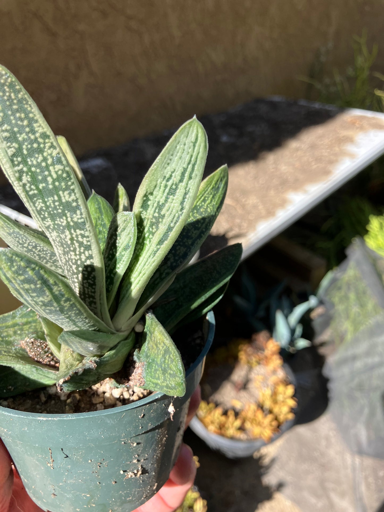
The real-world length of the dark green succulent leaf at (162, 210) comes to approximately 3.9 inches.
The width of the dark green succulent leaf at (162, 210) is 1.0 inches.
The estimated depth of the dark green succulent leaf at (162, 210) from the camera is 8.7 inches.
